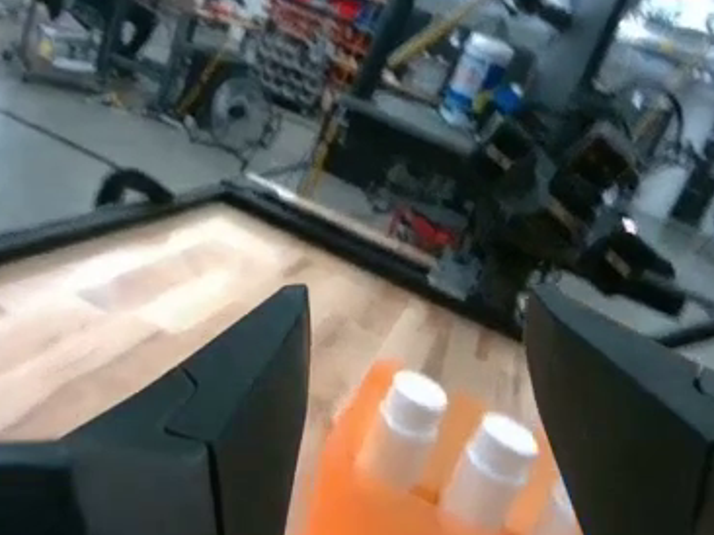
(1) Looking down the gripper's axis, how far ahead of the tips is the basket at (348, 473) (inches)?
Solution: 6 inches.
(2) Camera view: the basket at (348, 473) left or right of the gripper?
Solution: Left.
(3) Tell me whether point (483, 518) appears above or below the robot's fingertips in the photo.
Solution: Below.
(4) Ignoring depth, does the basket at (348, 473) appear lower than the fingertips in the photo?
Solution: Yes.
